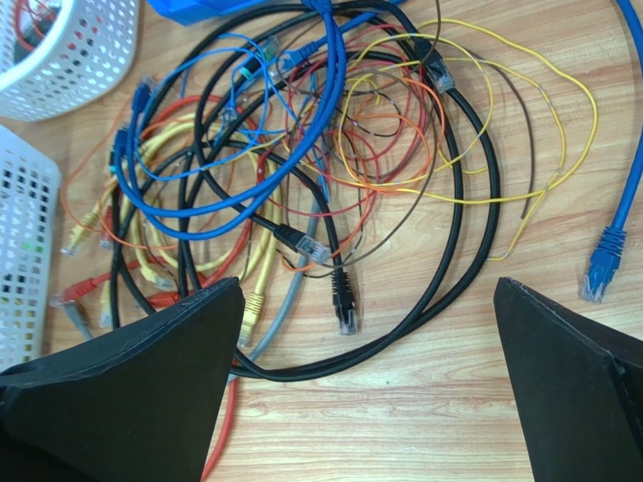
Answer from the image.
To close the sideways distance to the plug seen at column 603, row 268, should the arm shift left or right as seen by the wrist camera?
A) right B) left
A
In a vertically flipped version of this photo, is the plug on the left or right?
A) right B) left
A
